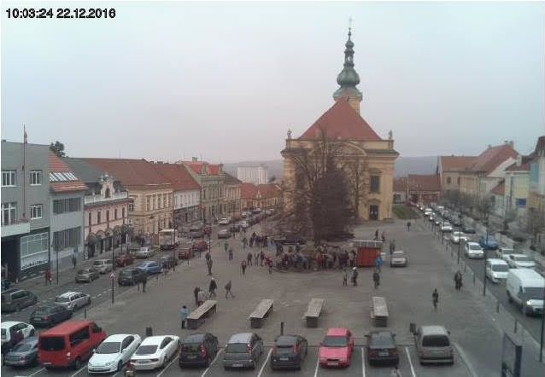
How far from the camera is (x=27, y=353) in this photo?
63.7ft

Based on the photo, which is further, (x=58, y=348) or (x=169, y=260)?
(x=169, y=260)

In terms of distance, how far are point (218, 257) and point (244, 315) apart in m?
20.0

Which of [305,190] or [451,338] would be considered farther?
[305,190]

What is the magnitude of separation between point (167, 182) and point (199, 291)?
132 feet

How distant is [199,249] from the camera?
49.5 metres

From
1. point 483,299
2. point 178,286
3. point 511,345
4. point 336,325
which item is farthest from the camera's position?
point 178,286

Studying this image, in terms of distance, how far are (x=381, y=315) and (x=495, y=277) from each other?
12498mm

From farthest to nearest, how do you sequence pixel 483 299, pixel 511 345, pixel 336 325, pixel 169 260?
pixel 169 260 → pixel 483 299 → pixel 336 325 → pixel 511 345

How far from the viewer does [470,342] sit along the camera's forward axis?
21328 millimetres

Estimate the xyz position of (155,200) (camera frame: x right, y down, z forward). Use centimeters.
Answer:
(-1238, 122, 6222)

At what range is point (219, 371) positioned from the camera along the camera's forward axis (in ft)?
61.4

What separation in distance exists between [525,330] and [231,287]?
15.8 metres

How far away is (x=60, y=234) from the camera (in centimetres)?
4134

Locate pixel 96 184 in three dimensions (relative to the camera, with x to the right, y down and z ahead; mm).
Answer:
(-14743, -321, 48969)

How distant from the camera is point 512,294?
90.8 feet

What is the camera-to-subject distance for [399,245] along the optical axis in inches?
1999

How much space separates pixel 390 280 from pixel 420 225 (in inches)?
1410

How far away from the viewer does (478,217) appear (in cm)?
7444

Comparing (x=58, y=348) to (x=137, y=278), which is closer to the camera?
(x=58, y=348)

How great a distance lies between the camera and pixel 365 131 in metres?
79.1

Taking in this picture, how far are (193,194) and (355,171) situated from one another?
928 inches

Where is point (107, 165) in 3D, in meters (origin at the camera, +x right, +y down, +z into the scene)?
(-17.14, -2.44, 60.75)
